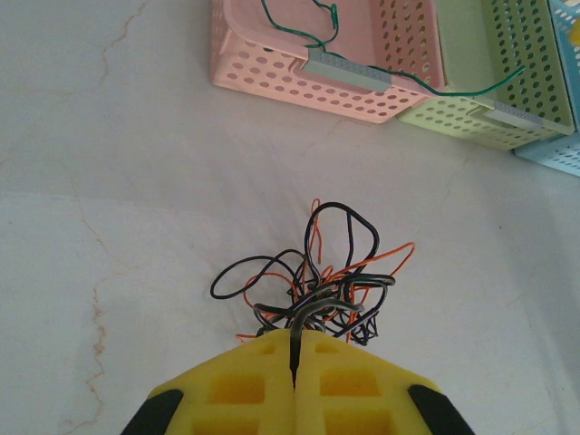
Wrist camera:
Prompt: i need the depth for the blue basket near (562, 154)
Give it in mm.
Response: About 470 mm

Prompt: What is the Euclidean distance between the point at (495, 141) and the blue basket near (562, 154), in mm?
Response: About 104 mm

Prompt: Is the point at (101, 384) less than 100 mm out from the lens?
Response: No

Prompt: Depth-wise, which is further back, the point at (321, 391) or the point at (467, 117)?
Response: The point at (467, 117)

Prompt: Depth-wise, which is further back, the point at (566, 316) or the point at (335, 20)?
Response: The point at (566, 316)

